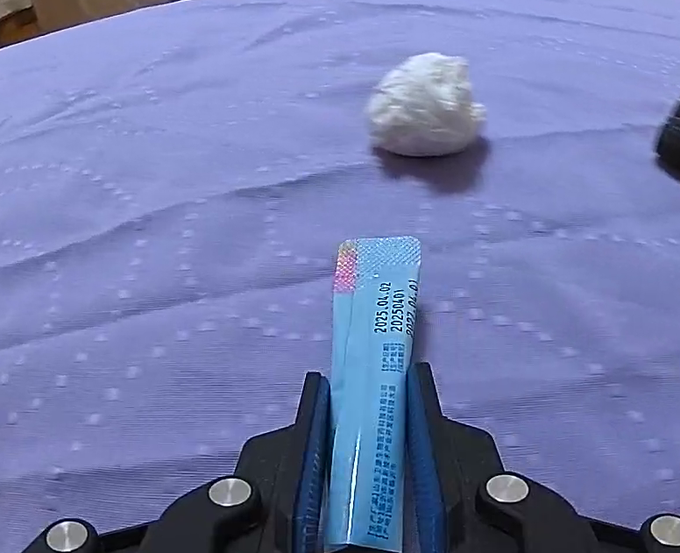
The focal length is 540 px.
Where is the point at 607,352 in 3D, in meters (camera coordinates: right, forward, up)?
(0.078, 0.143, -0.023)

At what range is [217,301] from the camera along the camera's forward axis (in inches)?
6.50

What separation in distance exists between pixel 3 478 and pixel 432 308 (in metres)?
0.140

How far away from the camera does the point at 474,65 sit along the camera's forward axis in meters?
0.249

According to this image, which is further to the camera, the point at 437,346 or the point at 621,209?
the point at 621,209

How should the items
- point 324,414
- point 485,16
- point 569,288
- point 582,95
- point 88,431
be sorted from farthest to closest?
point 485,16, point 582,95, point 569,288, point 88,431, point 324,414

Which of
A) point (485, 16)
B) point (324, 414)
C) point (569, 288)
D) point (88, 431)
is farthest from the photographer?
point (485, 16)

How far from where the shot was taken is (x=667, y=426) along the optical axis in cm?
12.6

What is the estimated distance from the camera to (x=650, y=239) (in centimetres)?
16.9

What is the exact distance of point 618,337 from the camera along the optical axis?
145 mm

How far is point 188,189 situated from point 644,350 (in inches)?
6.70

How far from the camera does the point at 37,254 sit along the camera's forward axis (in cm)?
18.6

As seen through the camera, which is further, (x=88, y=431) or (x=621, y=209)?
(x=621, y=209)

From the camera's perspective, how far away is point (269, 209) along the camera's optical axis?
191mm

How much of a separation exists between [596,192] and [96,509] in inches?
7.76

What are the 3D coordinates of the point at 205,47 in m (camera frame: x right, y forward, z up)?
(-0.079, 0.283, 0.130)

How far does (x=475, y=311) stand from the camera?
0.514ft

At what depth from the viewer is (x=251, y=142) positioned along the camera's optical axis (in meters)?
0.218

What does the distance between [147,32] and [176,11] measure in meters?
0.032

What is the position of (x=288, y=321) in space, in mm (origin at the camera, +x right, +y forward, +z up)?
(-15, 159, -13)

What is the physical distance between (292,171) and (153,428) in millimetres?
110

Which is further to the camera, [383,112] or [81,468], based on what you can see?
[383,112]
